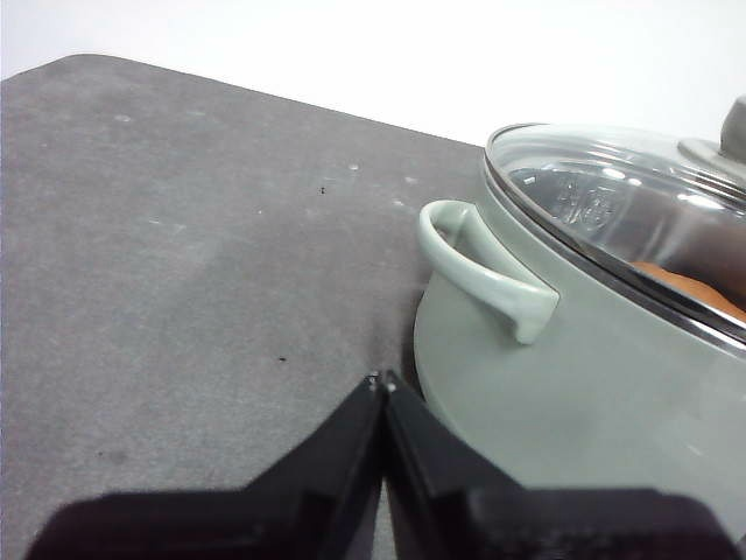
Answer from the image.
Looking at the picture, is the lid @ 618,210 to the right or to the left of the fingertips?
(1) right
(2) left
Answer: 1
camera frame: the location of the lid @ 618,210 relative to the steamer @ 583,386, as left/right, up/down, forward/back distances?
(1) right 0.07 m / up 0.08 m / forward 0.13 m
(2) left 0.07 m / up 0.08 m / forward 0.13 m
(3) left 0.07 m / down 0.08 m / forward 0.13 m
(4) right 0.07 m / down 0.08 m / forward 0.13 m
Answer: 1
